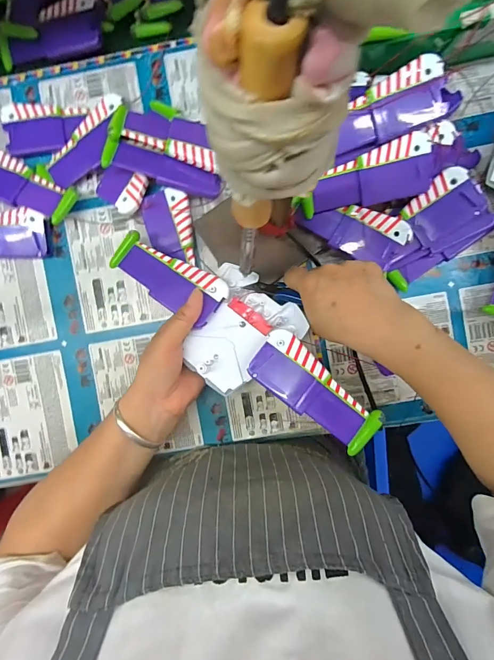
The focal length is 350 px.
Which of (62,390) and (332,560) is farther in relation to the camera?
(62,390)

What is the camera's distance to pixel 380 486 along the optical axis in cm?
55.8

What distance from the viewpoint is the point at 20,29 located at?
0.374 m

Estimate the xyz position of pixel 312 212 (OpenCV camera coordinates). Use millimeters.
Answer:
(65, -116, 353)

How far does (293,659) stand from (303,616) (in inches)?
0.80

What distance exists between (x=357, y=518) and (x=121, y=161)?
378 mm

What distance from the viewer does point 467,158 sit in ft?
1.194

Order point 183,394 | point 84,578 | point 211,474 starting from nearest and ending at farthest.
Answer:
1. point 84,578
2. point 211,474
3. point 183,394

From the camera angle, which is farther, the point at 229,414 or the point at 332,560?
the point at 229,414

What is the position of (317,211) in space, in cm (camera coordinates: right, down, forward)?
(7.0, -11.7, 35.3)

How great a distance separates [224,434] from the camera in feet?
1.295

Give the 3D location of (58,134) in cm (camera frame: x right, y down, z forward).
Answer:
(-20.2, -20.9, 37.6)

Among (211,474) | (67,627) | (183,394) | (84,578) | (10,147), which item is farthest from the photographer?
(10,147)

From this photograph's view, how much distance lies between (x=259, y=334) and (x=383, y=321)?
111 millimetres

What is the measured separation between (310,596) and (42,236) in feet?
1.316

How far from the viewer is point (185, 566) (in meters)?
0.224

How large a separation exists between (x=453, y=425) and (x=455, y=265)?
17.8cm

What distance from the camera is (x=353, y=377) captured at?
1.273 ft

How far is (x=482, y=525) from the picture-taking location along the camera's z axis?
0.280 meters

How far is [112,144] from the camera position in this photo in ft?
1.135

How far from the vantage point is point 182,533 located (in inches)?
9.51

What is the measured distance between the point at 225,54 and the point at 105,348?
0.342m

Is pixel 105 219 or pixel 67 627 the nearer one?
pixel 67 627
